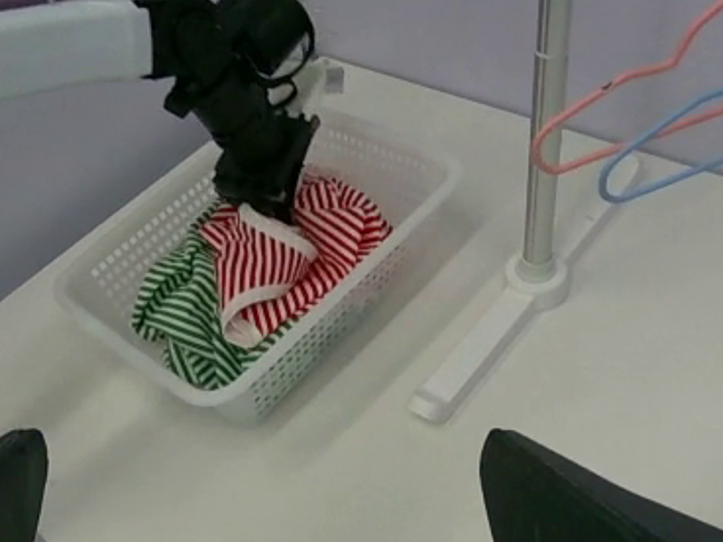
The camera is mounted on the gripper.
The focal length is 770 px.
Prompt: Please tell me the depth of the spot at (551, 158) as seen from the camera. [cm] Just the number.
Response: 62.9

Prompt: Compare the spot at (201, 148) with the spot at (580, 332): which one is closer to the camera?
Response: spot at (580, 332)

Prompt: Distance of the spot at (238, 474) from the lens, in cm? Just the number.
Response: 65.3

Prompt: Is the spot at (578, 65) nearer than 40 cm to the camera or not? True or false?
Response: false

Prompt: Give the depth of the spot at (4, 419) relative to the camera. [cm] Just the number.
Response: 74.2

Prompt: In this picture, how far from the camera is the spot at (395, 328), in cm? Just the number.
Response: 74.1

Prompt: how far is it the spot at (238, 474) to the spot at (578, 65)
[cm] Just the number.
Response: 54.6

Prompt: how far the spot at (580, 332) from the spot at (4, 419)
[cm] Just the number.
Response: 56.6

